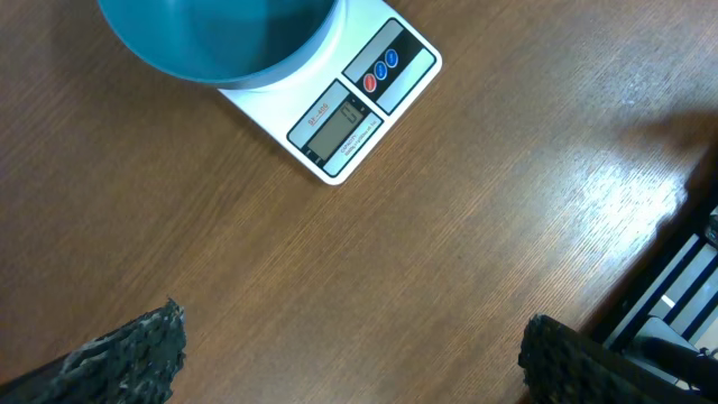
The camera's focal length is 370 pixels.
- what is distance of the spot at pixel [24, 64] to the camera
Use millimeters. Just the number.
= 337
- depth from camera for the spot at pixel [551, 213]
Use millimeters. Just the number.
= 332
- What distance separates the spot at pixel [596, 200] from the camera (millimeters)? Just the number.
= 332
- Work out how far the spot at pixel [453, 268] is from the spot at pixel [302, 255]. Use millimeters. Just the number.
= 137
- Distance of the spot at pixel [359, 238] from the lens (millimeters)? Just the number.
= 329
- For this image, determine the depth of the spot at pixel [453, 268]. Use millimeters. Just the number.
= 329
